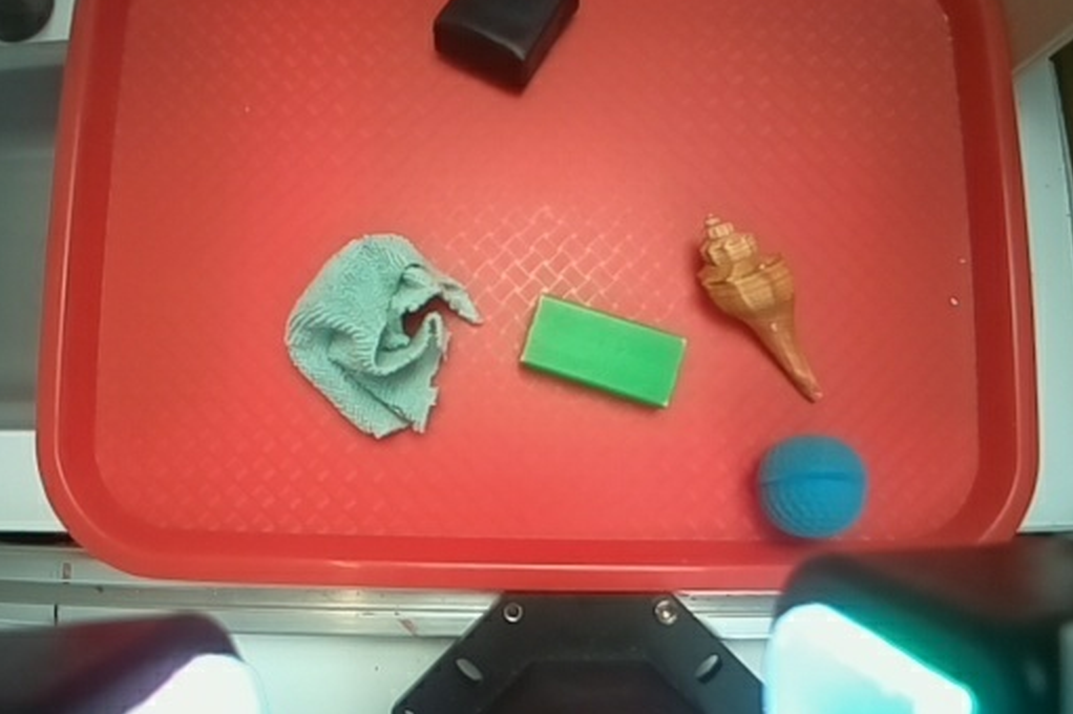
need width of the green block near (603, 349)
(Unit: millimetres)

29 millimetres

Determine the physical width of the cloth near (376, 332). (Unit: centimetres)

6.1 centimetres

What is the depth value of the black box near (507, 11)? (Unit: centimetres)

27.5 centimetres

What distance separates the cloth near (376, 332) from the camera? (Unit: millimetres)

256 millimetres

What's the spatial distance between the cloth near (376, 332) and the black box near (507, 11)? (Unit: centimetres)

14.2 centimetres

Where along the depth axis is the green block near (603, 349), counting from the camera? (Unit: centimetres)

27.3 centimetres

